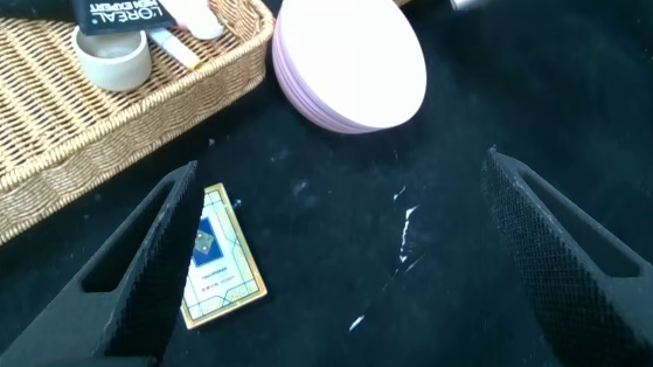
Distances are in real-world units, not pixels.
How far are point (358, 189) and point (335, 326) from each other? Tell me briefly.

The straight-line distance between point (358, 189) and point (335, 326) is 12.3 cm.

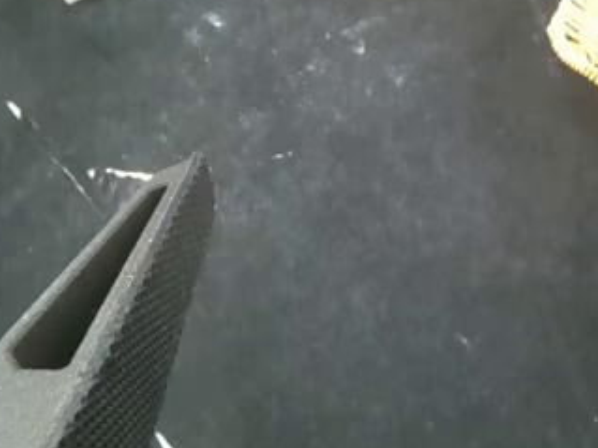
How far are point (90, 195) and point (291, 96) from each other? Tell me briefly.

The straight-line distance between point (90, 195) and point (291, 96) is 11.8 cm.

